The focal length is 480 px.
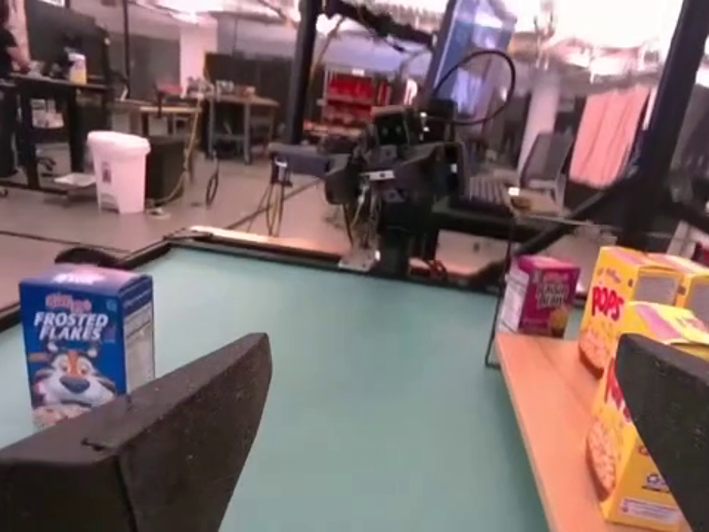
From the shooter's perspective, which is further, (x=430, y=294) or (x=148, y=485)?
(x=430, y=294)

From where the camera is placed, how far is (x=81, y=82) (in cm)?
467.6

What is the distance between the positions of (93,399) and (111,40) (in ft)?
19.376

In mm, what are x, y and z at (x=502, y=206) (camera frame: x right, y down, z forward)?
(382, -154, 1194)

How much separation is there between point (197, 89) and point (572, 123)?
4.032 metres

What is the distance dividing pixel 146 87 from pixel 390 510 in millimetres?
5933

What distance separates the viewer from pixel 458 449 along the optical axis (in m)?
0.406

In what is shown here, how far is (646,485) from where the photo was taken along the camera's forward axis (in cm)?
26.3

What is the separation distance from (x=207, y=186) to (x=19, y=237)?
2174mm

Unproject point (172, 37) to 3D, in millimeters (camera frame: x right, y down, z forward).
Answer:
(-1937, -2451, 5339)

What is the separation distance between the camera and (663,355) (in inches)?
3.36

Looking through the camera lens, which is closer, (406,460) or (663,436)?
(663,436)

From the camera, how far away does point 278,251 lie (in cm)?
87.9

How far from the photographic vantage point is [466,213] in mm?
1161

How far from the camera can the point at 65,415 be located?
38.5cm

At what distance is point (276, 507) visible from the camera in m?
0.337

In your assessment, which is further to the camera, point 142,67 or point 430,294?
point 142,67

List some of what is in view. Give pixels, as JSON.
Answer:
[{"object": "yellow box", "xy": [632, 302]}]
